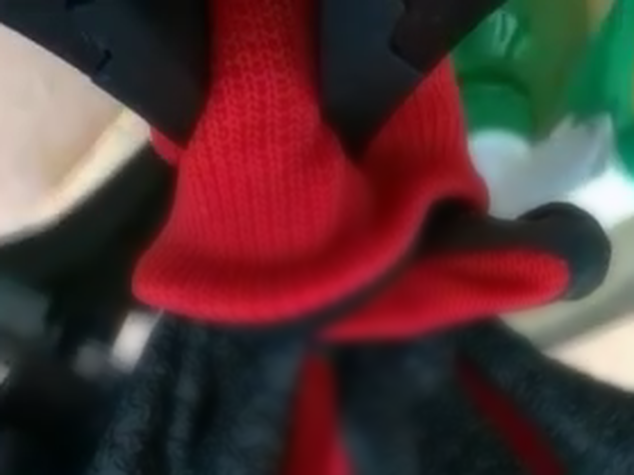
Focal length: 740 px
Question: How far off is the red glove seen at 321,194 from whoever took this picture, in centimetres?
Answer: 8.6 cm

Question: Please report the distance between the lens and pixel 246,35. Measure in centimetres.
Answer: 8.1 cm

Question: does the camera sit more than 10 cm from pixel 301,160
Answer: no

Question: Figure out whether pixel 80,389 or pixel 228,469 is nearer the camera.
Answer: pixel 228,469

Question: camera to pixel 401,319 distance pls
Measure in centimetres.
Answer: 9.4 cm

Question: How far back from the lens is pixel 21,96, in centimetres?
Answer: 34.6 cm

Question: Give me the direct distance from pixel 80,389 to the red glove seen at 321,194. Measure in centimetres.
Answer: 10.1 cm

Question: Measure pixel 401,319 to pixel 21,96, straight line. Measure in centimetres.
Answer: 30.0 cm

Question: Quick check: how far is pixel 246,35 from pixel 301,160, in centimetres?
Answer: 1.5 cm

